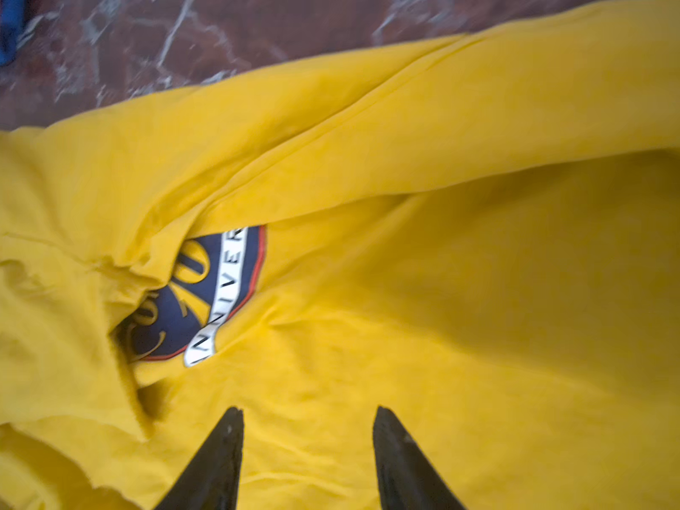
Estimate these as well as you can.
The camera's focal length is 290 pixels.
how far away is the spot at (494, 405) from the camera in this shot 15.1 cm.
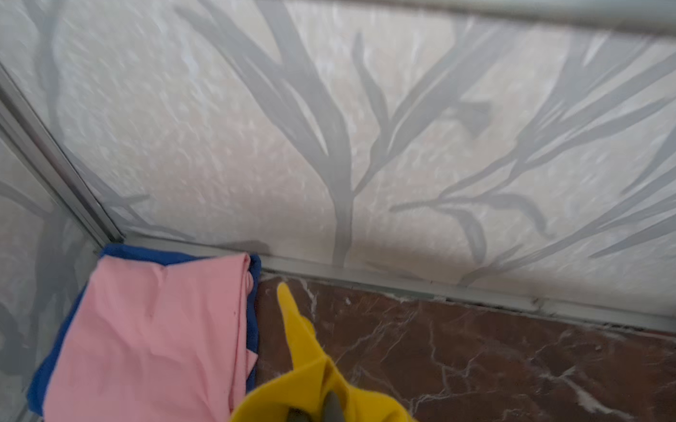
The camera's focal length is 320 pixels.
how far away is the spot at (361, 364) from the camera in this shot 43.2 cm.
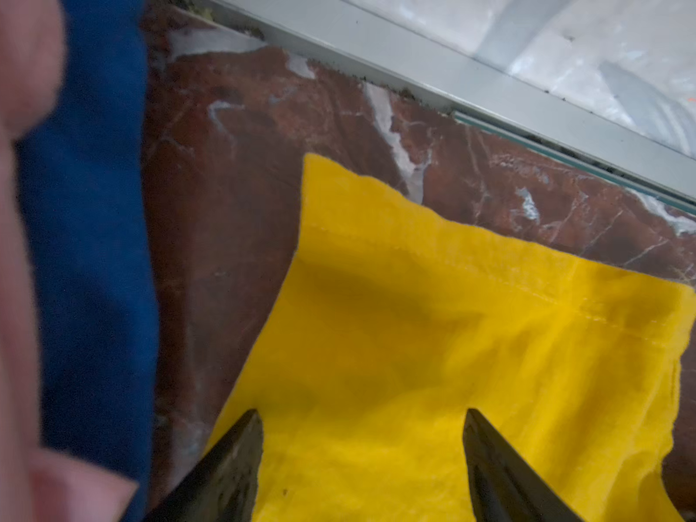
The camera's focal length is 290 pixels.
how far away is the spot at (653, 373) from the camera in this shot 11.2 cm.
